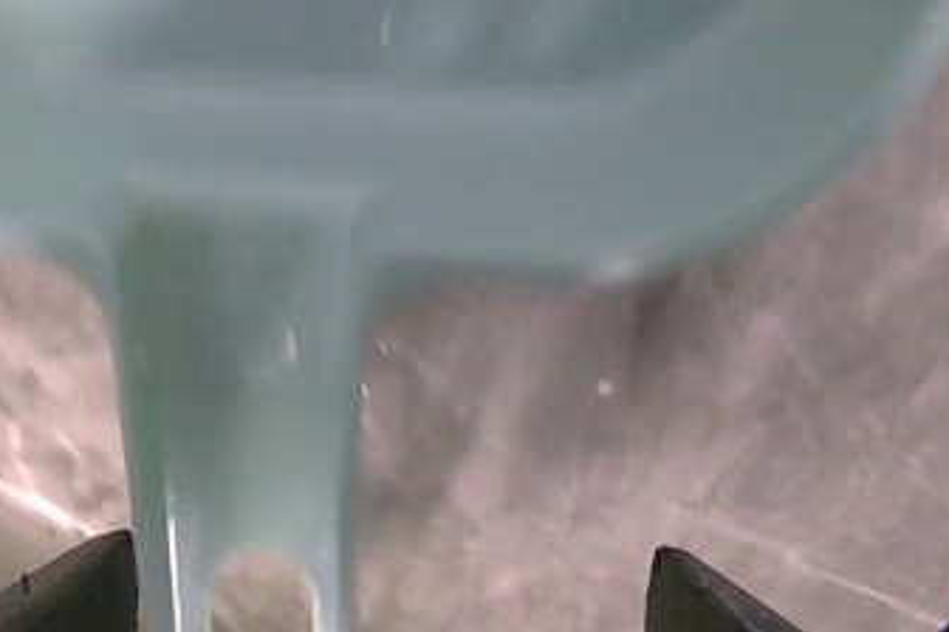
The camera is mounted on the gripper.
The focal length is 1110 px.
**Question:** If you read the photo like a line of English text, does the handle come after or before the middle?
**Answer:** Before

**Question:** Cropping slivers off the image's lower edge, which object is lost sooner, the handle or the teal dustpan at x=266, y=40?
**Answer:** The handle

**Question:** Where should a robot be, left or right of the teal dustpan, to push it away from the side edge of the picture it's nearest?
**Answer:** Left

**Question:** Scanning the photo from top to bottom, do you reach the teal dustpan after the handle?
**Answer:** No

